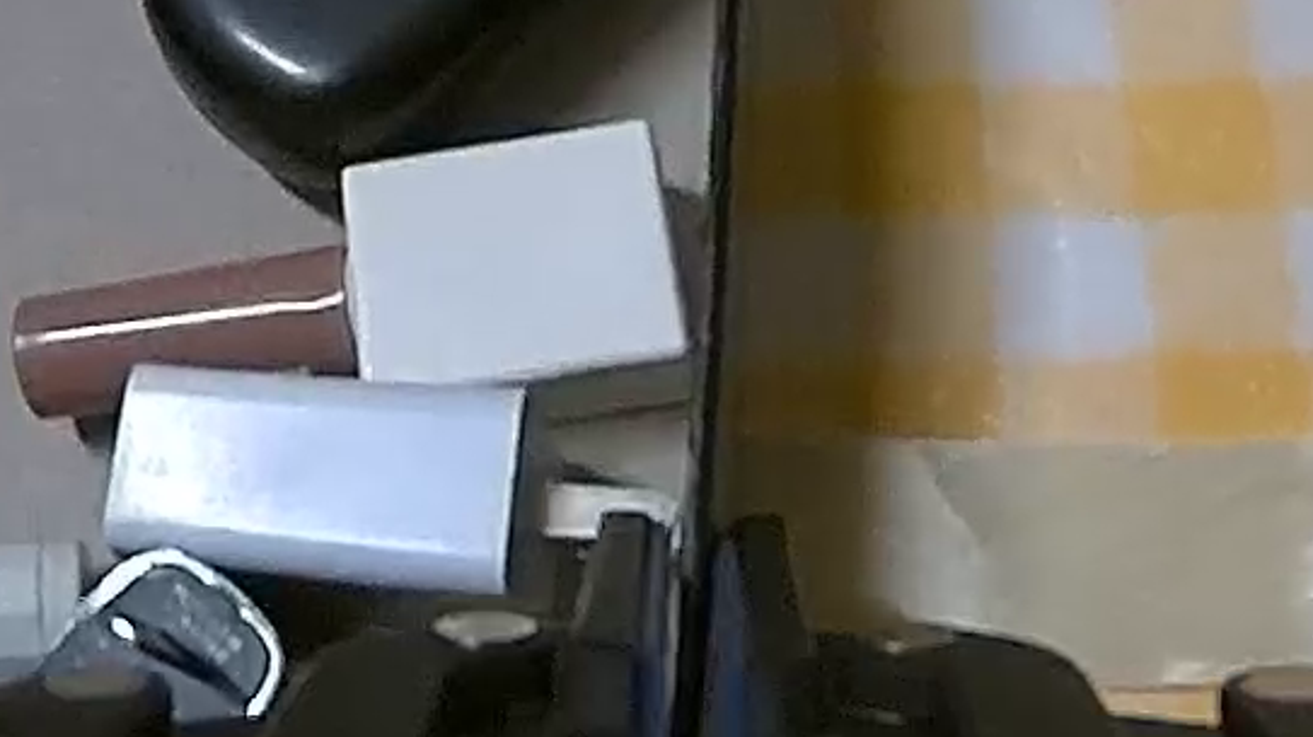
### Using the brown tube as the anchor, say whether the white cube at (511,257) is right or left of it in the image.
right

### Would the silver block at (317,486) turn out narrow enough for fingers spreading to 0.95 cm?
No

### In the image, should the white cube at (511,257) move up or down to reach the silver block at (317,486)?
down

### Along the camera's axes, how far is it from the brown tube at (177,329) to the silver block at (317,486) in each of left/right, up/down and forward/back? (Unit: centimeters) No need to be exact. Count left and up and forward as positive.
-2, -1, -3

